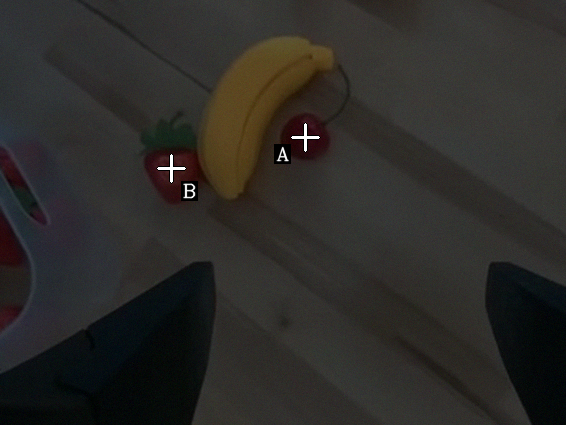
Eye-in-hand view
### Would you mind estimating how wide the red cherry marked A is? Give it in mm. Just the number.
25

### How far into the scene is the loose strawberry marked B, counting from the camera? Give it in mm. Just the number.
275

